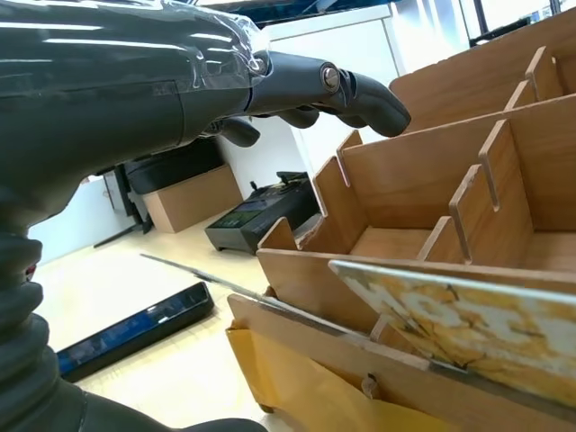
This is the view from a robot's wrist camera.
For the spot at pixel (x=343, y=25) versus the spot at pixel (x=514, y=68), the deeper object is the spot at pixel (x=343, y=25).
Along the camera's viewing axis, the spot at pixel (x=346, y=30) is 467 mm out.
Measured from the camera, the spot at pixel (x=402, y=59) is 516 mm away.
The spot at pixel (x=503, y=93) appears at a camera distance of 184 mm.
